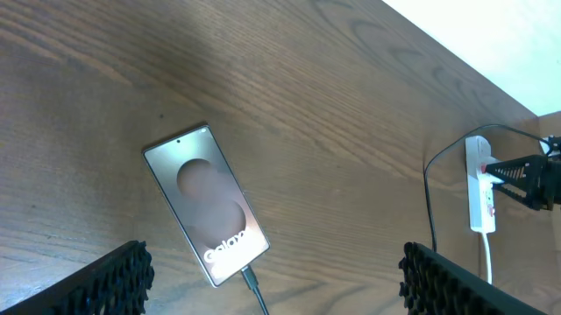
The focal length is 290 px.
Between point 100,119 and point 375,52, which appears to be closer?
point 100,119

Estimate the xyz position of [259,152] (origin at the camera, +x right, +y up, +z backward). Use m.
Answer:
(-0.029, 0.007, -0.363)

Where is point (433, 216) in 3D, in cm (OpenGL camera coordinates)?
(27.9, -10.9, -52.7)

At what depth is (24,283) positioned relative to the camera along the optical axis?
22.9 cm

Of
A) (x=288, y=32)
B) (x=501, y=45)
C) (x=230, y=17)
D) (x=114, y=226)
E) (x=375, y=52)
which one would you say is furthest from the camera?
(x=501, y=45)

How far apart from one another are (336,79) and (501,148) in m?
0.566

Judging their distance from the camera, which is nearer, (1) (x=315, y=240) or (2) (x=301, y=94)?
(1) (x=315, y=240)

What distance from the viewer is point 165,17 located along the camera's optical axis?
12.98 inches

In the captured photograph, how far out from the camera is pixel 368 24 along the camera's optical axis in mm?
531

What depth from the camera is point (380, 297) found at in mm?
424

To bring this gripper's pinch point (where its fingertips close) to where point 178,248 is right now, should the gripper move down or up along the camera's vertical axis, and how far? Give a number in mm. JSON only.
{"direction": "down", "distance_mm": 59}

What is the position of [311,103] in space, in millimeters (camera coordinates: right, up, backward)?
(42, 81, -422)

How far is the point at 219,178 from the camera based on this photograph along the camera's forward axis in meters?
0.319

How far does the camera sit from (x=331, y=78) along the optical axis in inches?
17.85

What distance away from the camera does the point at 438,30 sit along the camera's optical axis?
63.6 centimetres

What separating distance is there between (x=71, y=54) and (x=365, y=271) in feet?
1.463

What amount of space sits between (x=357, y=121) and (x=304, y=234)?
207 millimetres

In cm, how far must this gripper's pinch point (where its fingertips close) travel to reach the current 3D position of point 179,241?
23.2

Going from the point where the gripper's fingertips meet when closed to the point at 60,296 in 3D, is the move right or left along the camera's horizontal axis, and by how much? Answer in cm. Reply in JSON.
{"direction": "left", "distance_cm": 4.5}

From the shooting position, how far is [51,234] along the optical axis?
0.796 feet

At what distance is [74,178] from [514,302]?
31.2cm

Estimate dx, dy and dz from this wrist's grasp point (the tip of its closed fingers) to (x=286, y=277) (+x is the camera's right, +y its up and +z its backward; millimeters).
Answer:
(5, -114, -255)

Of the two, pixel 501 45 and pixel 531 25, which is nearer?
pixel 531 25

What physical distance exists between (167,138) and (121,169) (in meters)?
0.055

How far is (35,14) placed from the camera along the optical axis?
26.5 centimetres

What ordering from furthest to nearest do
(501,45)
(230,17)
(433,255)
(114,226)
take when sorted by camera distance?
(501,45) → (230,17) → (114,226) → (433,255)

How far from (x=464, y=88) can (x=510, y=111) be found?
252 mm
